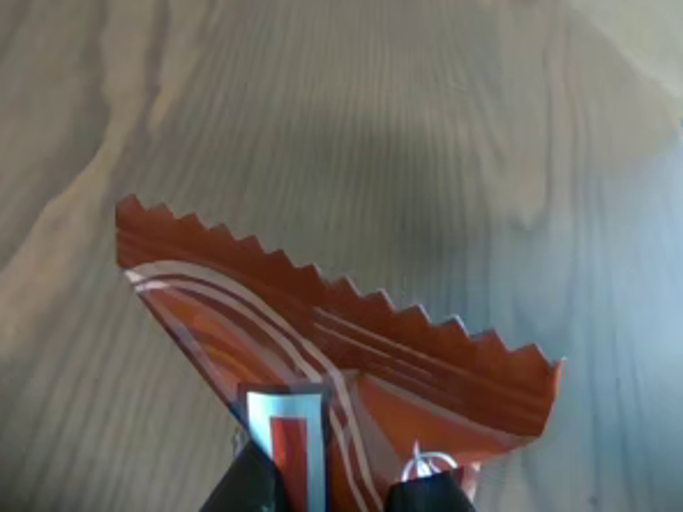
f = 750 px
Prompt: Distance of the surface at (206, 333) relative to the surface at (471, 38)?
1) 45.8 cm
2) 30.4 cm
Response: 1

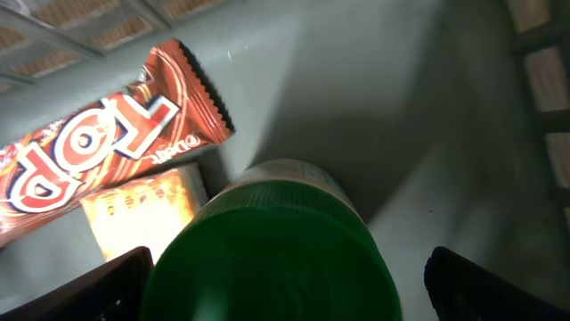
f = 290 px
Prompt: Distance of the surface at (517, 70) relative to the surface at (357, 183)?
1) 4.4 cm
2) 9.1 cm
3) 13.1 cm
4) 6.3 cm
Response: 2

